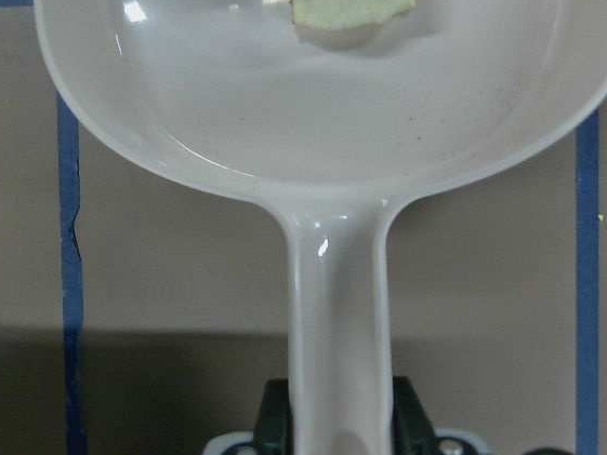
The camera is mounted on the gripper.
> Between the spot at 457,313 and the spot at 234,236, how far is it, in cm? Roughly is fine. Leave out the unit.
11
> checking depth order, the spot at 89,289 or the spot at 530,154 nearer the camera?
spot at 530,154
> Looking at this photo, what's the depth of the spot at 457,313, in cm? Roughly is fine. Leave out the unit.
23
